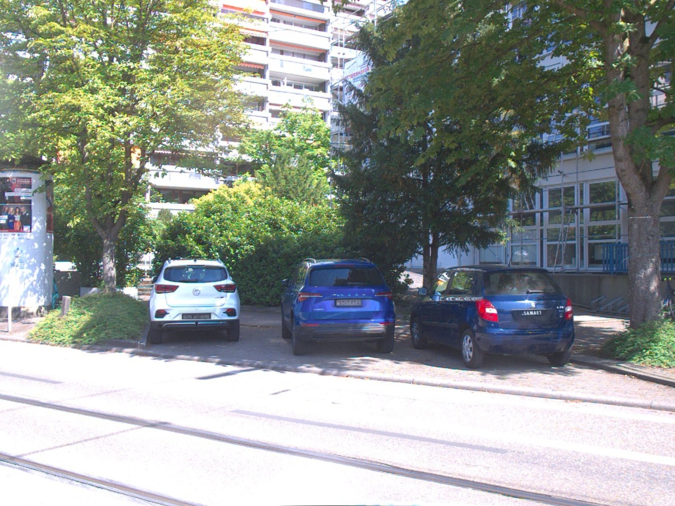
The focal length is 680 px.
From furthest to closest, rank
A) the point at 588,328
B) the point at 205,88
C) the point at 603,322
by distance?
the point at 205,88 > the point at 603,322 > the point at 588,328

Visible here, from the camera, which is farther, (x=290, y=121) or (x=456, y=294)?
(x=290, y=121)

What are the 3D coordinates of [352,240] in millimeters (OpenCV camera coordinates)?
(415, -356, 19528)

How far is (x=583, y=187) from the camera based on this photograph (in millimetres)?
23103

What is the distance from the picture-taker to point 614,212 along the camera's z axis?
22.6m

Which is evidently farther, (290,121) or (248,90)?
(290,121)

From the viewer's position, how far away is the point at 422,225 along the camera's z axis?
54.4 feet

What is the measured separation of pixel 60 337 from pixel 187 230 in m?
9.12

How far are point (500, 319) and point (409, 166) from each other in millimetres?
6571

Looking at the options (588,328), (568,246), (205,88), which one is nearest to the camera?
(588,328)

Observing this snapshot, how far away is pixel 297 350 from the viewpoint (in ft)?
38.4

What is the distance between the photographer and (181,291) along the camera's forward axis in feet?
42.8

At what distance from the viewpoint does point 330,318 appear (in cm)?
1125

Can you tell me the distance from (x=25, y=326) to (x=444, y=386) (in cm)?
1156

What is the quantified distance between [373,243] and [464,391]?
36.1 feet

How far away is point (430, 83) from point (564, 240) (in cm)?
1254

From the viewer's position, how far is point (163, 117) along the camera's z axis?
18.0 meters

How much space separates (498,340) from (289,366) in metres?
3.19

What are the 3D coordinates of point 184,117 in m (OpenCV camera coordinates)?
(-3.70, -3.12, 16.39)

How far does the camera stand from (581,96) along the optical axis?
48.6ft

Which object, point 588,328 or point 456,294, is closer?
point 456,294

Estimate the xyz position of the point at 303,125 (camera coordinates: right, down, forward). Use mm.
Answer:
(-2634, -9329, 52372)

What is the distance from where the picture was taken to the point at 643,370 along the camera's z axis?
9360 millimetres
